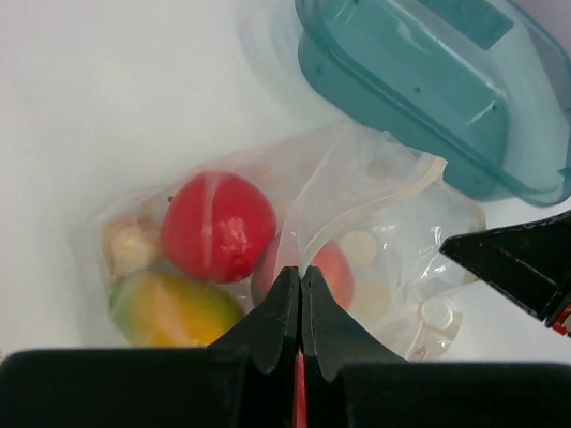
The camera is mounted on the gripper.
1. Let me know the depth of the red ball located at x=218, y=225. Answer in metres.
About 0.272 metres.
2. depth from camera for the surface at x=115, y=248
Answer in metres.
The depth is 0.294 metres.
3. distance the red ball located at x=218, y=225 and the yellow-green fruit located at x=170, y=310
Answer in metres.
Around 0.061 metres, point to point.
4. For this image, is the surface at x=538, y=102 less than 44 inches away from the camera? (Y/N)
Y
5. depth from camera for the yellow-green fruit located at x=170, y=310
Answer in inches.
Somewhere near 10.3 inches.
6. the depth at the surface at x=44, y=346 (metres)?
0.293 metres from the camera.
